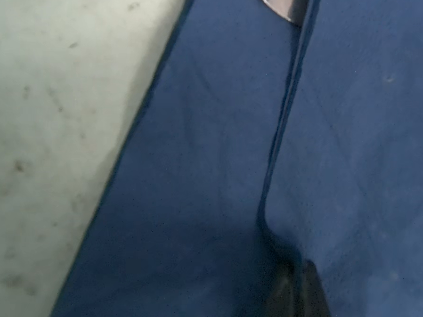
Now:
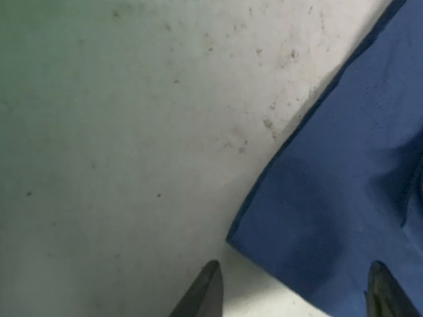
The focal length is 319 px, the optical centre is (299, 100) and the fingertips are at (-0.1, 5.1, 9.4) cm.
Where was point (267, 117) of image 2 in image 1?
[7, 273]
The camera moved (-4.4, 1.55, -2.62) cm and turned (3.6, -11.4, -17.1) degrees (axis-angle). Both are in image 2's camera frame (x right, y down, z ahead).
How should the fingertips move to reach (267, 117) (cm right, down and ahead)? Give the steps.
In image 1: (7, 273)
Lens distortion: small
Corrected for the turn = (7, 273) rotated by (-3.6, 11.4, 17.1) degrees = (67, 196)
Shift in x = 67 − 267 = -200 px
Pixels from centre = 67 − 299 = -232 px
Depth = (focal length × move right − pixels from centre × move ahead) ÷ shift = (319 × (-4.4) − (-232) × (-2.62)) ÷ (-200) = (-1403.6 − 607.84) ÷ (-200) = -2011.44 ÷ (-200) = 10.1 cm
Right of the camera = (x − centre x) × depth ÷ focal length = (267 − 299) × 10.1 ÷ 319 = -1.0 cm
Down from the camera = (y − centre y) × depth ÷ focal length = (117 − 100) × 10.1 ÷ 319 = 0.5 cm
From the fingertips = (right, down, depth) − fingertips = (-1.0, 0.5, 10.1) − (-0.1, 5.1, 9.4) = (-0.9, -4.6, 0.7) cm
If I closed now, would that point be between the fingertips? no
